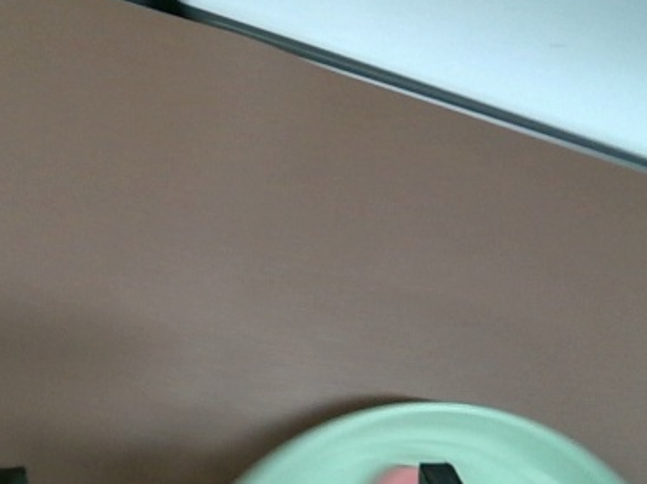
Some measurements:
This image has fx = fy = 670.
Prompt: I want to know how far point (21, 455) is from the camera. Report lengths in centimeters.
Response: 22.2 centimeters

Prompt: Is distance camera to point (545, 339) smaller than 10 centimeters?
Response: No

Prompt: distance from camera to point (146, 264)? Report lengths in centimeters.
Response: 24.6 centimeters

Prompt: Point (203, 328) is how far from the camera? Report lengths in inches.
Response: 9.7 inches

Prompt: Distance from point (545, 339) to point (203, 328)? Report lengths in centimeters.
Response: 14.0 centimeters

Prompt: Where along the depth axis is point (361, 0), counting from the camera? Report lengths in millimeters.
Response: 295 millimeters

